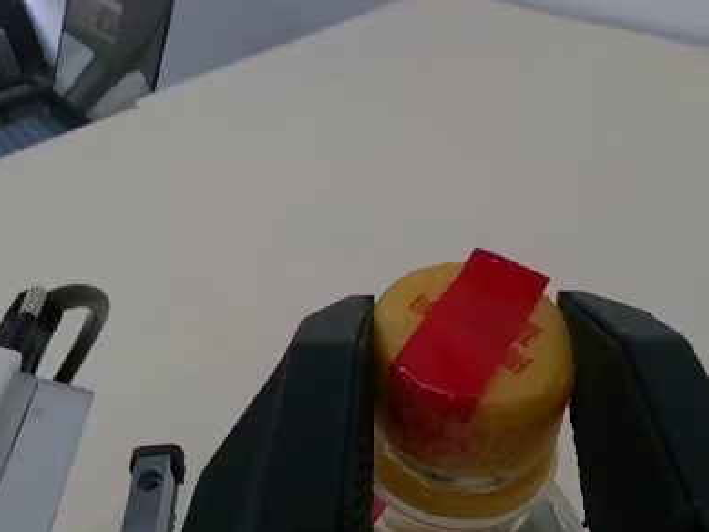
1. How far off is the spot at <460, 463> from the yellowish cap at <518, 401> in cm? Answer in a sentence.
In the real scene, the yellowish cap at <518, 401> and the spot at <460, 463> are separated by 1.2 centimetres, point to point.
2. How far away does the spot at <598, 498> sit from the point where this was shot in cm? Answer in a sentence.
Looking through the camera, the spot at <598, 498> is about 7.9 centimetres away.
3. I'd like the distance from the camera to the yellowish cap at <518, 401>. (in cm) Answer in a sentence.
The yellowish cap at <518, 401> has a depth from the camera of 8.0 centimetres.
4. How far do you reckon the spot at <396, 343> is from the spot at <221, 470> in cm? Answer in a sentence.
The vector from the spot at <396, 343> to the spot at <221, 470> has a length of 2.7 centimetres.
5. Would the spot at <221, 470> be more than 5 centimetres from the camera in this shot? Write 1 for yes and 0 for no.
1
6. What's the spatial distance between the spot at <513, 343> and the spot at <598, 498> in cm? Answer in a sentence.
The distance separating the spot at <513, 343> and the spot at <598, 498> is roughly 2.0 centimetres.
